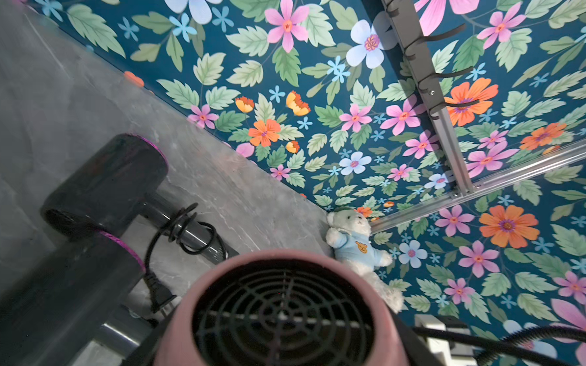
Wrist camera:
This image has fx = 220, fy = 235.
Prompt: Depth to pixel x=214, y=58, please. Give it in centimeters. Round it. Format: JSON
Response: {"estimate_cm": 38}

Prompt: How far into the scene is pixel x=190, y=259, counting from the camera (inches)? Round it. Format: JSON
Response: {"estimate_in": 13}

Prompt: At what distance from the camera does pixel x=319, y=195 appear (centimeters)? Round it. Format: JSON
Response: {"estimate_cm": 71}

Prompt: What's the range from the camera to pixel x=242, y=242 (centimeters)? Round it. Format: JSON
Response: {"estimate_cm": 43}

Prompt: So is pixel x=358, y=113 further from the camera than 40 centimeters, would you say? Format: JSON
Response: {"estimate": true}

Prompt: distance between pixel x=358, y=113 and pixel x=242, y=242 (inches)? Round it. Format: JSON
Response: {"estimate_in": 14}

